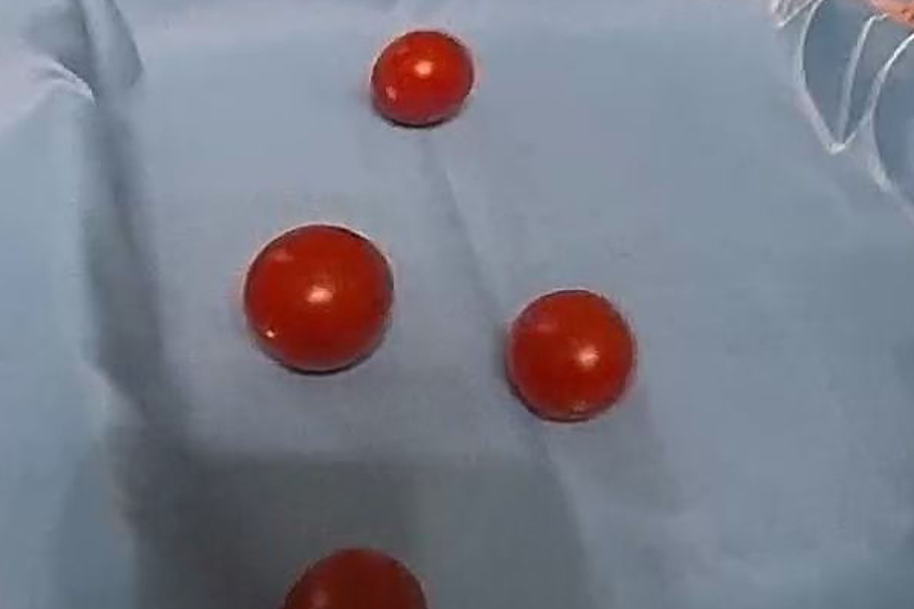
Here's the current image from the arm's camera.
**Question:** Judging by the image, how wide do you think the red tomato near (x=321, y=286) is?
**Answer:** I'd estimate 1.2 in.

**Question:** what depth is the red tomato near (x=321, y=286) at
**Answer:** Close to 7.3 in.

